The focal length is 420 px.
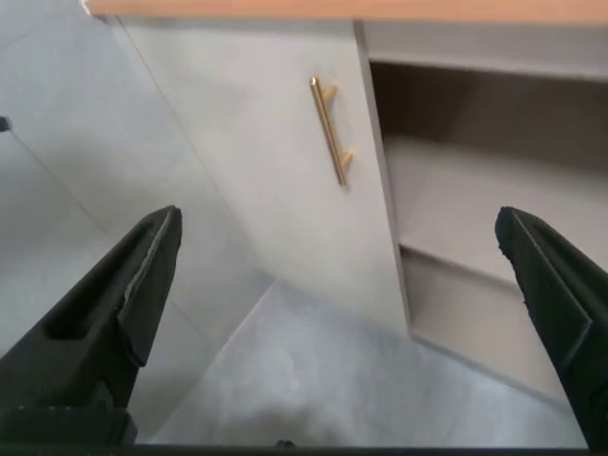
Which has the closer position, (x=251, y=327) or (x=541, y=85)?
(x=541, y=85)

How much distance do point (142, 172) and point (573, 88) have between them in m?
0.797

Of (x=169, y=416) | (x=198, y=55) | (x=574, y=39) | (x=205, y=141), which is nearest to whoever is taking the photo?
(x=574, y=39)

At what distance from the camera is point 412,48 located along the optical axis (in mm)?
366

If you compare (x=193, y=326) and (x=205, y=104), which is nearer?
(x=205, y=104)

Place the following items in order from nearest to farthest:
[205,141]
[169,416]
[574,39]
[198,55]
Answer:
[574,39]
[198,55]
[205,141]
[169,416]

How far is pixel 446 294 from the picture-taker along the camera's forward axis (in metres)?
0.847

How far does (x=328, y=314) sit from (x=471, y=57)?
0.782 m

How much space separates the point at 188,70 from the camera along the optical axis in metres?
0.584

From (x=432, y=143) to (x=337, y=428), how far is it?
598 millimetres

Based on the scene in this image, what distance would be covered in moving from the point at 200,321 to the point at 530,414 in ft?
2.317

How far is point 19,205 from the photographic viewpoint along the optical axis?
61.9 centimetres

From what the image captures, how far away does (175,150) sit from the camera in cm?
77.1

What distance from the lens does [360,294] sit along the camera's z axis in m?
0.827

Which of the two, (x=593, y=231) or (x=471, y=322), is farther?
(x=471, y=322)

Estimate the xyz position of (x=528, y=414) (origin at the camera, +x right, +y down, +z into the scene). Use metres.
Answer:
(0.425, 0.353, 0.775)

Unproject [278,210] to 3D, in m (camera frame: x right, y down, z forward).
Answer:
(-0.047, -0.031, 0.752)

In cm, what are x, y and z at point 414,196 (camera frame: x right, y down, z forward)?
(18.0, -5.1, 67.6)

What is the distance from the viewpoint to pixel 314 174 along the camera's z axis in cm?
59.8

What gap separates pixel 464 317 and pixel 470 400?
17.0cm

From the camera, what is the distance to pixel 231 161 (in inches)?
28.03

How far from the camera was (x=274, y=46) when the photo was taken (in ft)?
1.454

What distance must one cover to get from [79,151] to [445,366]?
80.3 centimetres
